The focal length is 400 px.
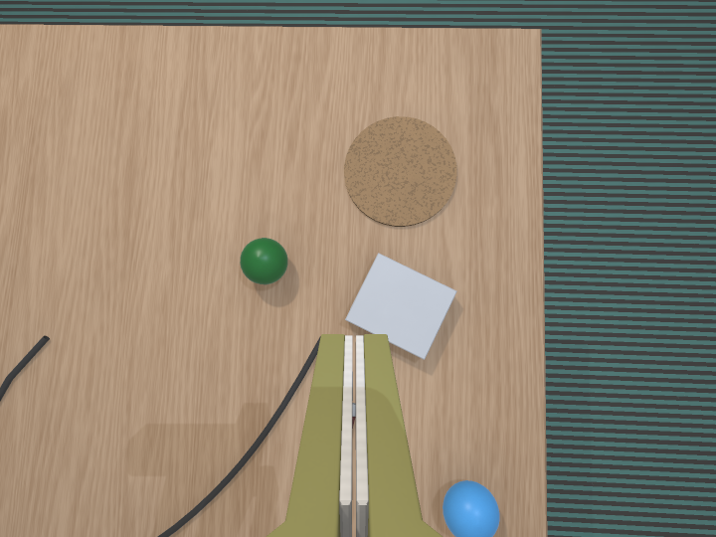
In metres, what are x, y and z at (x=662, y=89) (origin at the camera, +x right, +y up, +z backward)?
(0.976, 0.575, -1.290)

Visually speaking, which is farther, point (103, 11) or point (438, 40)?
point (103, 11)

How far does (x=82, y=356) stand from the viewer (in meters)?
0.359

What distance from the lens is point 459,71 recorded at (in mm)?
375

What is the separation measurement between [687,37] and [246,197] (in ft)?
5.405

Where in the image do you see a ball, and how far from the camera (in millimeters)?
(264, 261), 323 millimeters

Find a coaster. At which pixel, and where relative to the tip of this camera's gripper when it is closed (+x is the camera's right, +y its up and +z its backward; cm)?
[400,171], offset (3.9, 11.1, -26.4)

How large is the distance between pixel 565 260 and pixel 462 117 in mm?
1037

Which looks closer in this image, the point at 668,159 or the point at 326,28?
the point at 326,28

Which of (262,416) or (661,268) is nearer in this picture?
(262,416)

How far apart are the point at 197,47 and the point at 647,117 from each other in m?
1.426

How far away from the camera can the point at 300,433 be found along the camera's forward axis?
34.6 cm

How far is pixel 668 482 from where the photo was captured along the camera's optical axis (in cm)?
116.8

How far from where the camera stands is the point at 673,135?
1.273 metres

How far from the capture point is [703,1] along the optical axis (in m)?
1.315

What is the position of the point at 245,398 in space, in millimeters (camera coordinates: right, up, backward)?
(-98, -113, -351)

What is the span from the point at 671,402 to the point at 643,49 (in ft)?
3.650

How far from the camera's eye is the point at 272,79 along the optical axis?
0.380m

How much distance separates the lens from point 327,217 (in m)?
0.365

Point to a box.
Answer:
(401, 305)
